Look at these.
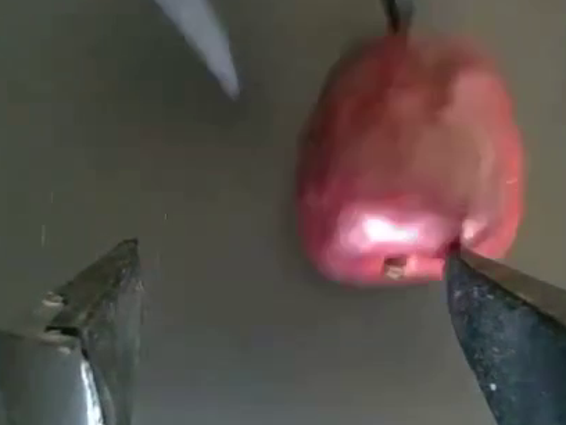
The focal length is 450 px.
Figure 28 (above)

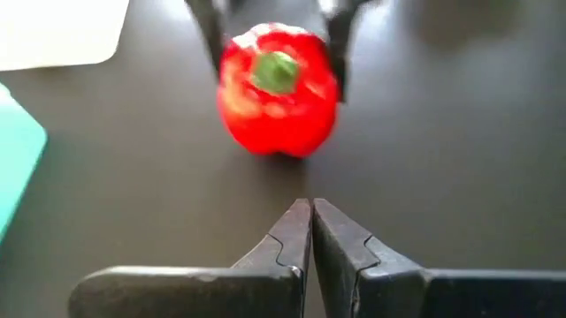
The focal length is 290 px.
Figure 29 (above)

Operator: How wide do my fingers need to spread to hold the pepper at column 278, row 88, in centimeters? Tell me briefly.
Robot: Looks like 7.5 centimetres.
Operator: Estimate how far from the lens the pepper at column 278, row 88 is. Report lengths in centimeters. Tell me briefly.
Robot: The pepper at column 278, row 88 sits about 16.5 centimetres away.
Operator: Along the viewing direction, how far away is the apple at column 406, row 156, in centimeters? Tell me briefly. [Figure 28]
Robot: That's 11.0 centimetres.
